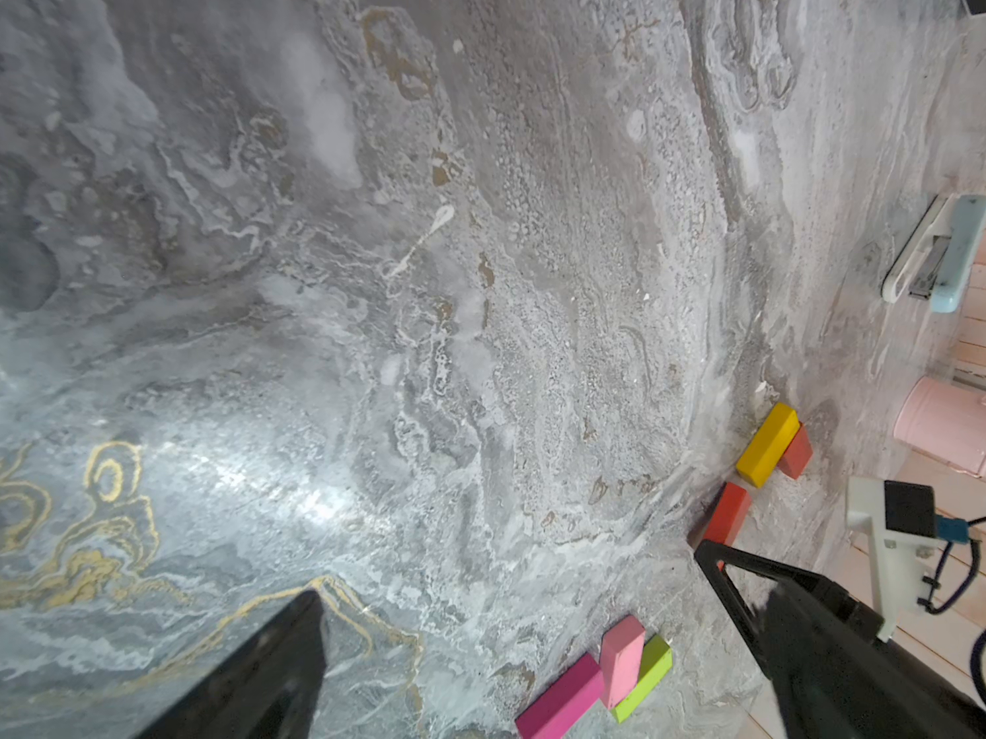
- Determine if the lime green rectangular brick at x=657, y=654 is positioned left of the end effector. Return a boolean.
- false
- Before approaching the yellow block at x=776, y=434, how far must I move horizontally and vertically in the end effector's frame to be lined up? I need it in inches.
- right 6.7 in and down 4.4 in
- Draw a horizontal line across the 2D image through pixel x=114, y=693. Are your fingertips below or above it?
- above
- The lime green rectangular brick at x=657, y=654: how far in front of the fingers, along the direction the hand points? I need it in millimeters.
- 145 mm
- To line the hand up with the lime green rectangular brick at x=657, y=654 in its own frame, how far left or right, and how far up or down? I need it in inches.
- right 3.4 in and down 10.3 in
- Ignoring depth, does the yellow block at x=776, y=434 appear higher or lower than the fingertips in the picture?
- higher
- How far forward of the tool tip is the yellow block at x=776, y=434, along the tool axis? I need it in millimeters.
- 206 mm
